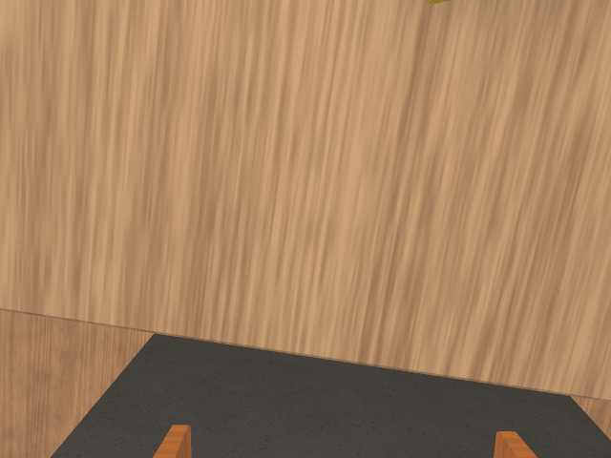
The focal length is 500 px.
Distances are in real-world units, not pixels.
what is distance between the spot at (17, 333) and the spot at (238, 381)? 785 mm
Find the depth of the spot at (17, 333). 1155 mm
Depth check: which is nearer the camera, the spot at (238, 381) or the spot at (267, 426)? the spot at (267, 426)
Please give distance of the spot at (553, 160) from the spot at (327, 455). 405 mm
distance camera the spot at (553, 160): 209 mm
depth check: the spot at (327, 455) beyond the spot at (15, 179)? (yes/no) yes
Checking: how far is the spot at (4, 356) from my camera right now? 1167 mm
